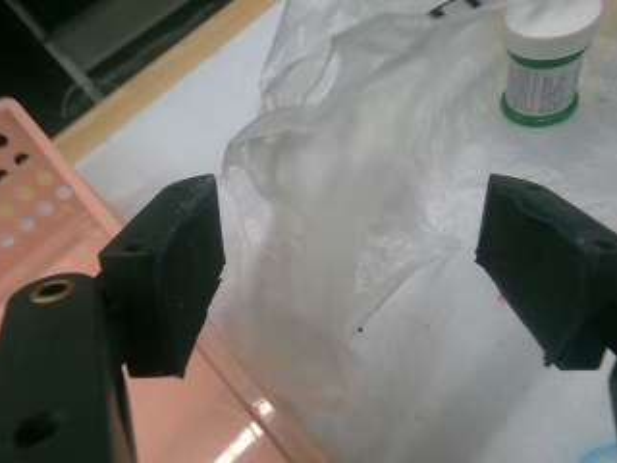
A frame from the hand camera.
depth reading for the bag at (346, 193) (cm) ... 24
depth difference (point (390, 101) farther than point (421, 193)) (cm) ... 4
depth at point (107, 45) (cm) ... 146
the white bottle at (546, 58) distance from viewpoint (cm) ... 19
